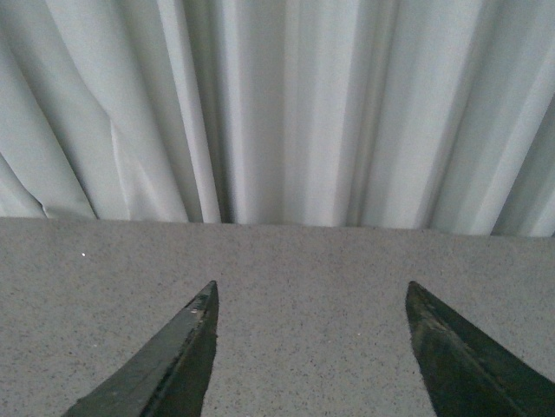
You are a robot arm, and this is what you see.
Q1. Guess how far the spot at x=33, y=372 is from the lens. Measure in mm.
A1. 359

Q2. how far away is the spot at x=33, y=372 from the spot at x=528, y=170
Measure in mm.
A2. 725

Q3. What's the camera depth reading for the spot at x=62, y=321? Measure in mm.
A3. 412

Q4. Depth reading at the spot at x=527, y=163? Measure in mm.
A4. 545

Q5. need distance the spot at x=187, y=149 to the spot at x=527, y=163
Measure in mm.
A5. 538

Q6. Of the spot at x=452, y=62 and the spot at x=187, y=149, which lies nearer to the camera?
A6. spot at x=452, y=62

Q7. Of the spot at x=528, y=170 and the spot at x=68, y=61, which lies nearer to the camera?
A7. spot at x=68, y=61

